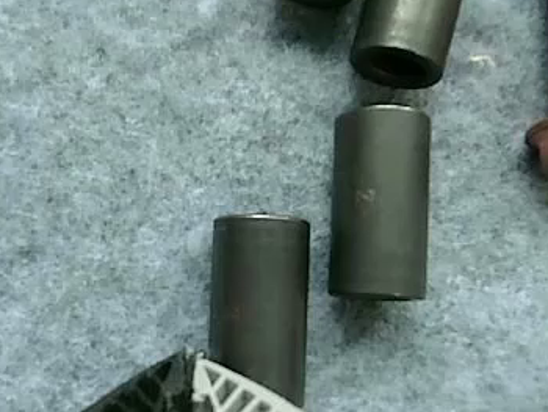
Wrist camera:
Input: Which is at a greater distance from the camera, the spot at <517, 166> or the sleeve at <259, 303>? Tell me briefly.
Output: Looks like the spot at <517, 166>.
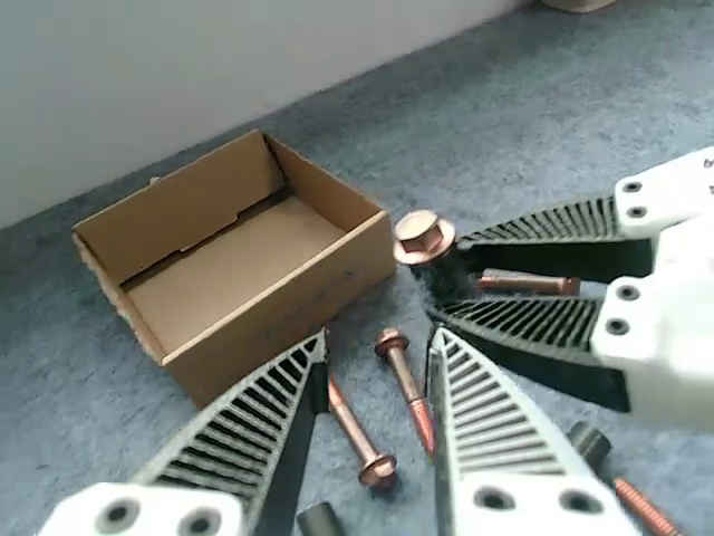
Input: Which is at a greater distance from the camera, the spot at <145, 256> or the spot at <711, 98>? Tell me briefly.
Output: Looks like the spot at <711, 98>.
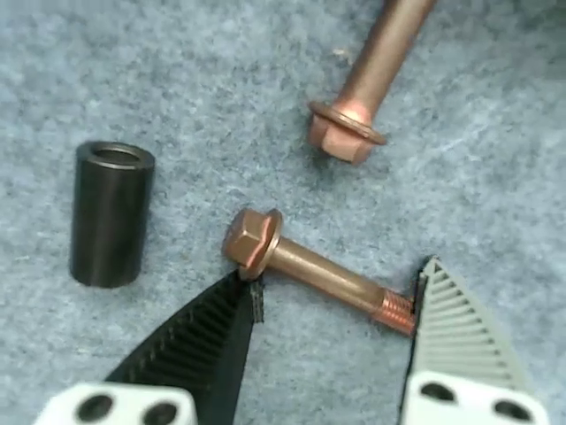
Input: Which is at a greater distance from the camera, the spot at <57, 312> or the black sleeve at <110, 213>? Tell me briefly.
Output: Looks like the spot at <57, 312>.
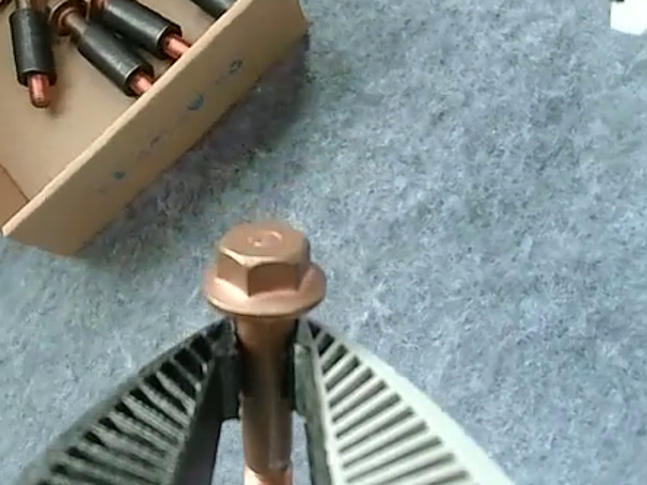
Input: Which is at a greater distance from the camera, the spot at <554, 104> or the bolt at <267, 280>? Tell me briefly.
Output: Looks like the spot at <554, 104>.
